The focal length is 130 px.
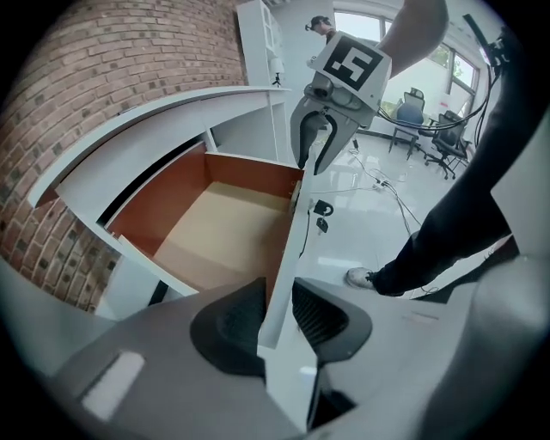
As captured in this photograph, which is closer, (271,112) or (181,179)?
(181,179)

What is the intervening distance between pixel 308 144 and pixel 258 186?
18.5 centimetres

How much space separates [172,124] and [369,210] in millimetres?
1109

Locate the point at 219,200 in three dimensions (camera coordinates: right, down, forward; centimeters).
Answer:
(-15.5, -4.7, 33.2)

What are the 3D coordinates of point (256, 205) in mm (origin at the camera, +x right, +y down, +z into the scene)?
(-53, -32, 331)

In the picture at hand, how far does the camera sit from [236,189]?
0.36 meters

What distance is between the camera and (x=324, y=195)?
978 mm

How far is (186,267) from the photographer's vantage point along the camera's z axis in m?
0.22

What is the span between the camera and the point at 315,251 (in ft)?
2.29

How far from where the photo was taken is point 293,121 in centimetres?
18.0

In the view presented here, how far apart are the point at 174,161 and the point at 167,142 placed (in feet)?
0.17

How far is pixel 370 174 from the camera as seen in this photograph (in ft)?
3.67

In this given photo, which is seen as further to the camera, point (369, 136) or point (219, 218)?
point (369, 136)

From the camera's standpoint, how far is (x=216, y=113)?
0.932 ft

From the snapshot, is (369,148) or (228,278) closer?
(228,278)

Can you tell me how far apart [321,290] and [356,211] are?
0.93 metres

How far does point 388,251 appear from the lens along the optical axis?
63.0 cm

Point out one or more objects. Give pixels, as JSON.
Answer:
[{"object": "brick wall", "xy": [103, 69]}]
